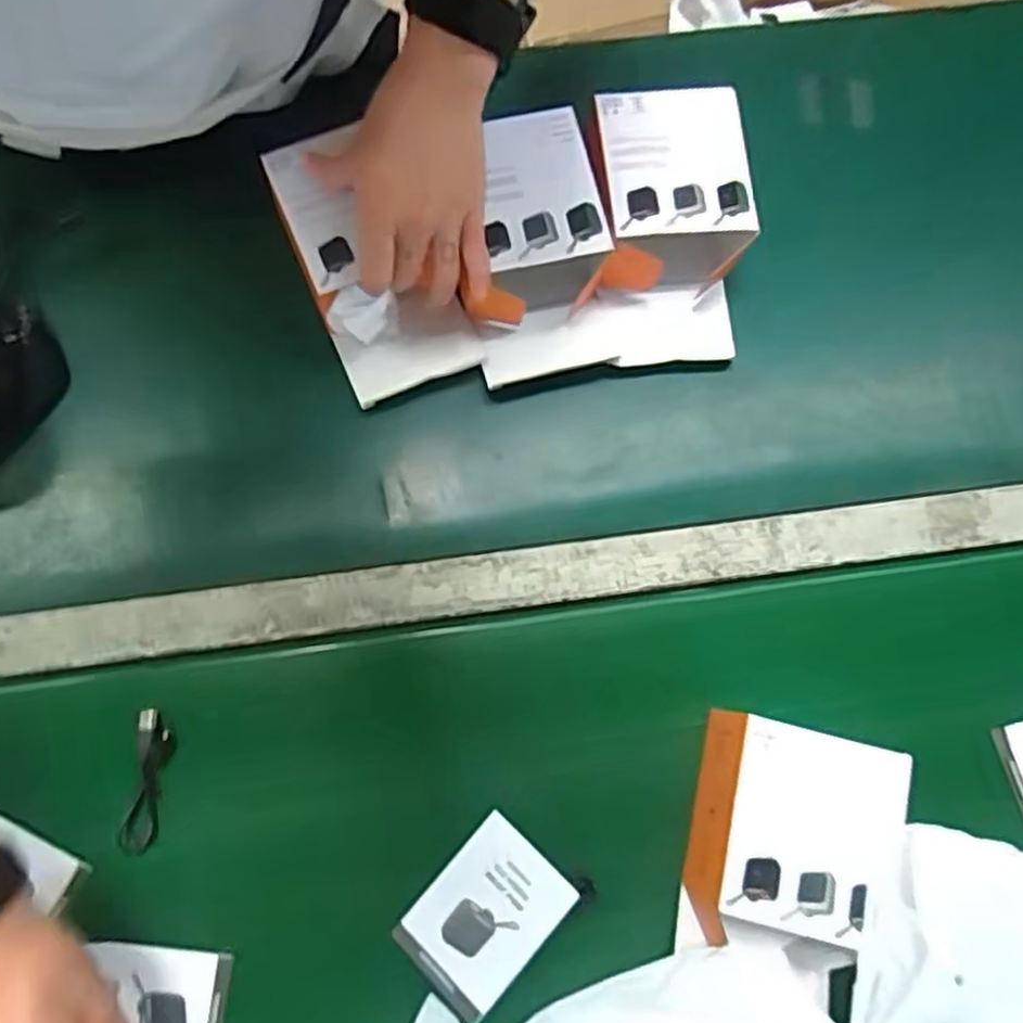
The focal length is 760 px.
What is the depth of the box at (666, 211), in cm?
53.7
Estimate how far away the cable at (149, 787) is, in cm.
48.6
